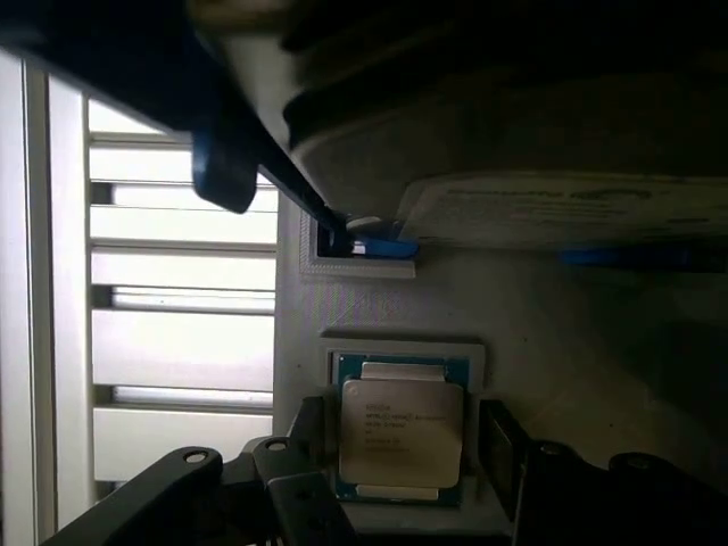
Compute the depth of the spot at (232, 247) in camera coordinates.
172 millimeters

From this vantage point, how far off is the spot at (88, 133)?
170 millimeters

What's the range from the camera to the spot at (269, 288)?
172 millimeters

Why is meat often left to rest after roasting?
Resting lets the juices settle back through the meat so that fewer run out when it is cut.

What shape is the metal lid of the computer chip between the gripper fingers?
Square with rounded corners

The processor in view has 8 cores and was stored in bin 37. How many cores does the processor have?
The processor has 8 cores.

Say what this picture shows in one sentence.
A black gripper is positioned around a computer processor on a grey surface, with a larger labelled device and blue parts above it.

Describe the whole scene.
A processor sits in a raised frame on a grey surface, with black gripper fingers on either side of it. A large, shadowed object with a printed label and blue parts fills the top of the view. On the left is a bright, pale slatted structure.

